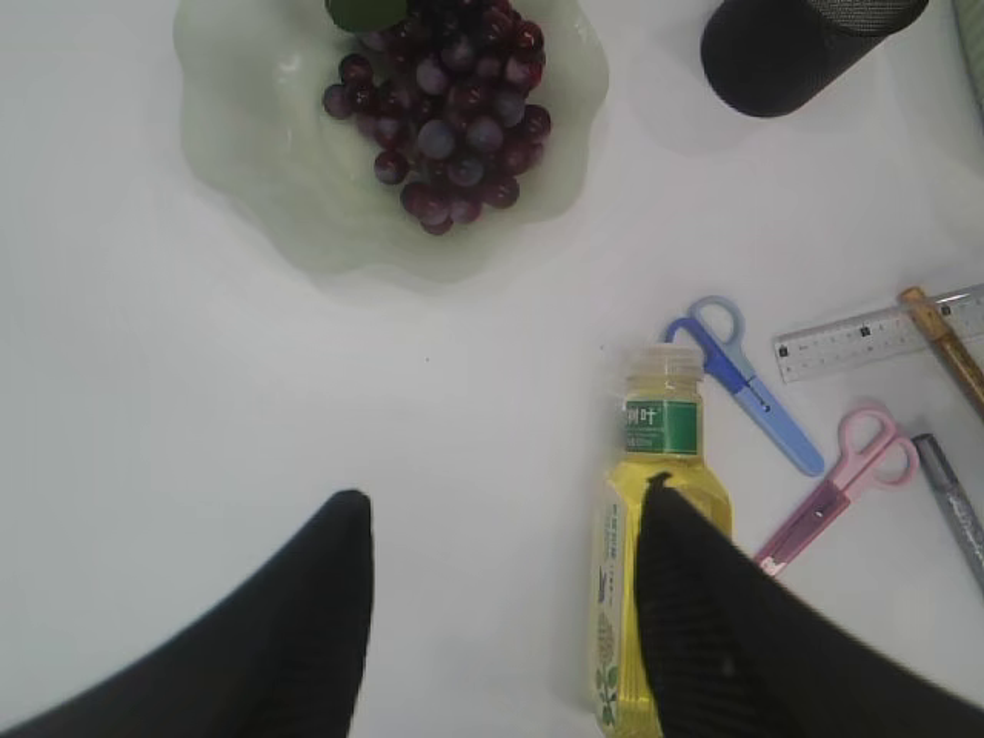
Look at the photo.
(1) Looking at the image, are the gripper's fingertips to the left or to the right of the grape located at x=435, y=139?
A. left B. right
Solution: B.
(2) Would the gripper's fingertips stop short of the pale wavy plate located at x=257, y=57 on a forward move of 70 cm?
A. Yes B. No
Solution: B.
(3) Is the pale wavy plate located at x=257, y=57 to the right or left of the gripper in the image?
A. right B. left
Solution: B.
